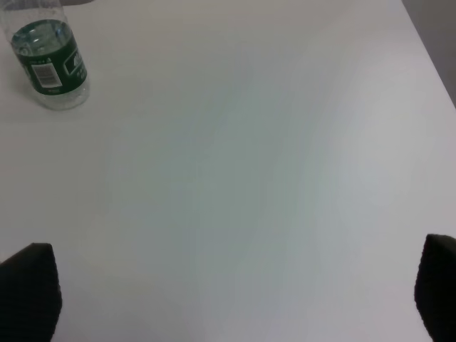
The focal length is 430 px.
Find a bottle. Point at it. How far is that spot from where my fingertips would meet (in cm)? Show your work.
Where the fingertips would meet: pixel (243, 283), depth ≈ 12.0 cm
Bottle: pixel (35, 26), depth ≈ 38.4 cm
Ahead = object depth − fingertip depth = 38.4 − 12.0 = 26.4 cm
Right of the fingertips ≈ -17.4 cm
Down from the fingertips ≈ -16.1 cm
Total distance = √(ahead² + right² + down²) = √(26.4² + (-17.4)² + (-16.1)²) = 35.5 cm
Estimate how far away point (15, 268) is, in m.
0.103
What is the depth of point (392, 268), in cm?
33.3
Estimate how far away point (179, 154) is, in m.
0.410
